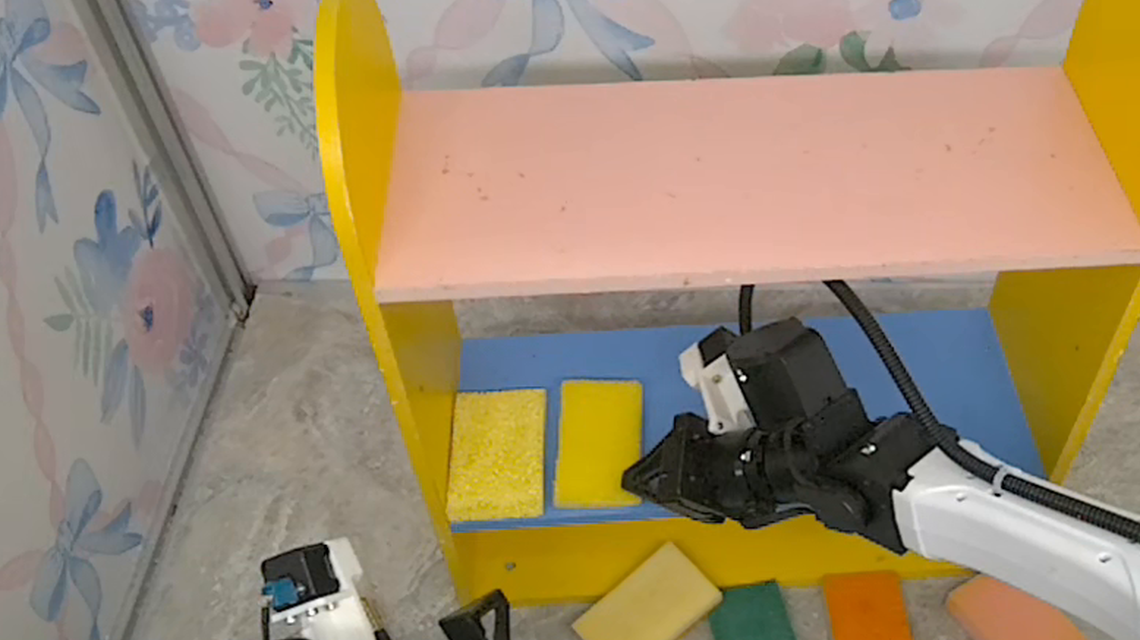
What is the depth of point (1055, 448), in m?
0.862
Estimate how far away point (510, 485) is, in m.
0.877
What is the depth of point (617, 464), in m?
0.876
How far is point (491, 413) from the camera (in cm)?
92.2
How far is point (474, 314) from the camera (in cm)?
121.3
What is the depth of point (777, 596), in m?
0.974
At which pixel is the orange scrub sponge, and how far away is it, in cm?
(874, 623), 96.2 cm
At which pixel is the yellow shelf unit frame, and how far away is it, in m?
(1068, 328), 0.752 m
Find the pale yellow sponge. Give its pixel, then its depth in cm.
(664, 598), 96.1 cm
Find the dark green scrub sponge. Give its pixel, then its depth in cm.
(752, 633), 94.6 cm
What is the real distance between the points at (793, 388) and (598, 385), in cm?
26.3
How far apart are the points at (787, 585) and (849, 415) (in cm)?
30.7
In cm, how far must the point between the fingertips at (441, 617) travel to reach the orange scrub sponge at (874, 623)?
40.2
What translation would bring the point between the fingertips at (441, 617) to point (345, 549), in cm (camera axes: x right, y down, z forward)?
-3.6, -5.7, -8.8
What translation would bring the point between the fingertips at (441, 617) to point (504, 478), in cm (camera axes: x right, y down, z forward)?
1.6, -8.3, 14.7
